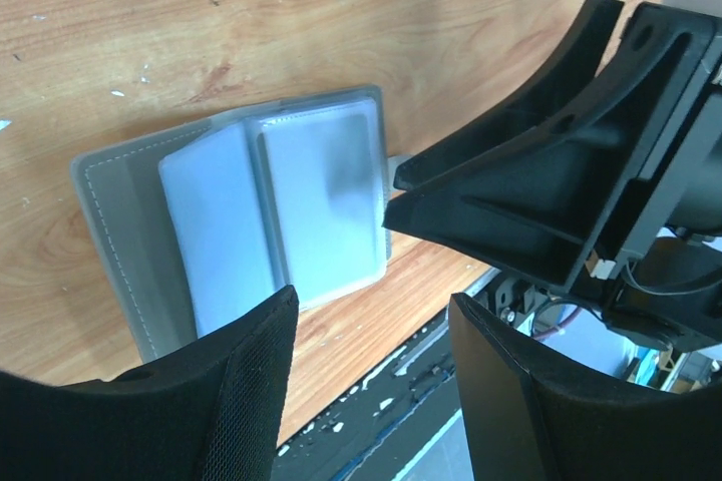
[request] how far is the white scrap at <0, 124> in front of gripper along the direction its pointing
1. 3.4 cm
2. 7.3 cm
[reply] 1
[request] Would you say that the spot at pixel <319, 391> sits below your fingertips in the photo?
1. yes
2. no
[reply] 1
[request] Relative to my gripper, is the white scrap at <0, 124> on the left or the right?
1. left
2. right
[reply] 1
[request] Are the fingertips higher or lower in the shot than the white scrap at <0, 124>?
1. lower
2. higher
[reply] 1
